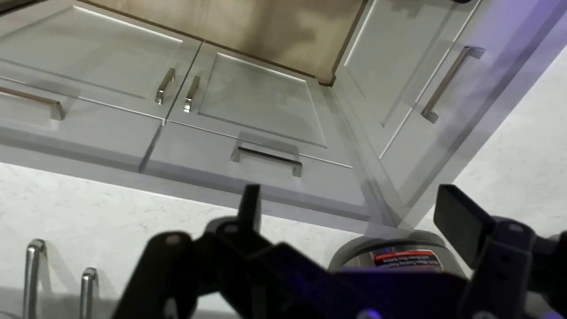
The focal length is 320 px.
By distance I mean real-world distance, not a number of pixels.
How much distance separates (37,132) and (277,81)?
73.0 centimetres

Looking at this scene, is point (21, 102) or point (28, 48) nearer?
point (21, 102)

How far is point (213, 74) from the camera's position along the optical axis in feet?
3.145

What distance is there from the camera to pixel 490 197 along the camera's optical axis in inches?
21.25

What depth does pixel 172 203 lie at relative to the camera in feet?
1.603

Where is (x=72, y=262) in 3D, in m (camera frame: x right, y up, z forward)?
(-0.354, -0.170, 0.541)

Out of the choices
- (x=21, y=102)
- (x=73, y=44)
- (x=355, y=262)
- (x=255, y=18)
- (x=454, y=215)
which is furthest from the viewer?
(x=255, y=18)

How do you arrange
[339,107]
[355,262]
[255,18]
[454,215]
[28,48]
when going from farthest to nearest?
[255,18]
[339,107]
[28,48]
[355,262]
[454,215]

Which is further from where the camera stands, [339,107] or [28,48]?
[339,107]

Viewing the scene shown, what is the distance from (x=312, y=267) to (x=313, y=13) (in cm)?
125.8

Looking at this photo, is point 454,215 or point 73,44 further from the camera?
point 73,44

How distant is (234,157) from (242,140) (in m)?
0.084

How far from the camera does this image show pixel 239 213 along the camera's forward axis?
5.13 inches

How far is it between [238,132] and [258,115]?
12.5 cm

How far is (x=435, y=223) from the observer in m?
0.161

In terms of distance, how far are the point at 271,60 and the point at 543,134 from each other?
0.995 metres

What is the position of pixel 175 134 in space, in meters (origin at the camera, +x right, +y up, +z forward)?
(-0.219, 0.052, 0.642)

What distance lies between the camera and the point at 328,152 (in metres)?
0.808

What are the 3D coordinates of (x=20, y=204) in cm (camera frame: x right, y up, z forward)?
(-38.0, -6.4, 46.6)

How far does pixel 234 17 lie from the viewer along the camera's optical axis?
1.190 meters

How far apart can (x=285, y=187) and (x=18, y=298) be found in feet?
1.690

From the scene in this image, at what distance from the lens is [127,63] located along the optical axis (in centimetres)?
82.1

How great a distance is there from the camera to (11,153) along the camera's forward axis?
0.441 meters
